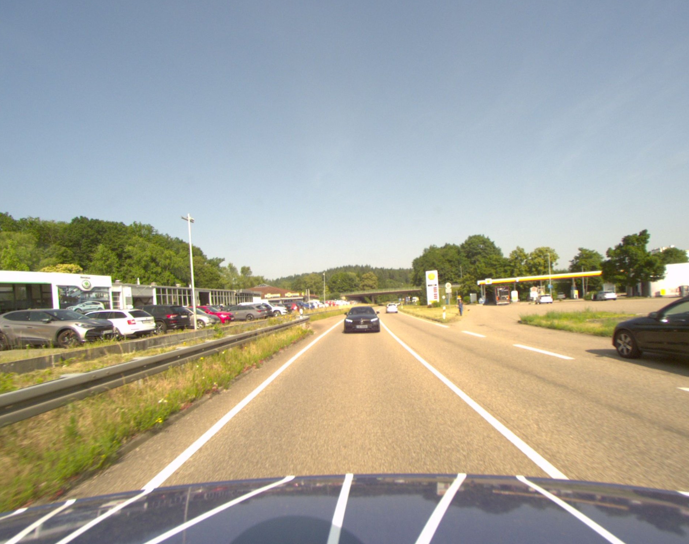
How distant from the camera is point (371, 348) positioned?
12093mm

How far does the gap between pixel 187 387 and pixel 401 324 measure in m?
20.3

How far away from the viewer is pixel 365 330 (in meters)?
20.2

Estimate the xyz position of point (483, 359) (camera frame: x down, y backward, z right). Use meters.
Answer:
(2.52, -9.26, 4.00)

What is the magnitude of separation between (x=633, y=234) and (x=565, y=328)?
45.2 m

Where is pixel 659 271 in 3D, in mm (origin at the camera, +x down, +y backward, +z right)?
(-12, -44406, 42536)

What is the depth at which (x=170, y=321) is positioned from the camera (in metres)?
17.9

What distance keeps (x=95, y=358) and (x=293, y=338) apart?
21.7ft

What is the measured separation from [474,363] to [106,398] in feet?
26.6

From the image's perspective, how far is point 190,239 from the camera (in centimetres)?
1793

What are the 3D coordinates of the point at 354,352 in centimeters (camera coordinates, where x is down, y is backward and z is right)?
(280, -1131, 38)

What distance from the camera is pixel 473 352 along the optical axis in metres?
10.7

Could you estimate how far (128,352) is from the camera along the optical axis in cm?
1243

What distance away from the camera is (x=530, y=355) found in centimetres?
970

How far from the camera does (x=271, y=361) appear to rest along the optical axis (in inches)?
375

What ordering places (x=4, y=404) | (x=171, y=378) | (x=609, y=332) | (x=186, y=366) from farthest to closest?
(x=609, y=332) > (x=186, y=366) > (x=171, y=378) > (x=4, y=404)

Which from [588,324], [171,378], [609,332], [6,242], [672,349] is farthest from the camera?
[6,242]

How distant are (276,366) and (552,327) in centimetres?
1548

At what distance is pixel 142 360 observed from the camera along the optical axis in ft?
39.2

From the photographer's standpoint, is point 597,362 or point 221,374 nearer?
point 221,374

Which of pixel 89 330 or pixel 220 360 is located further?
pixel 89 330

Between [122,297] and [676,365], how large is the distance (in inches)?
1903

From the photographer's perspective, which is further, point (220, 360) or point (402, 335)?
point (402, 335)
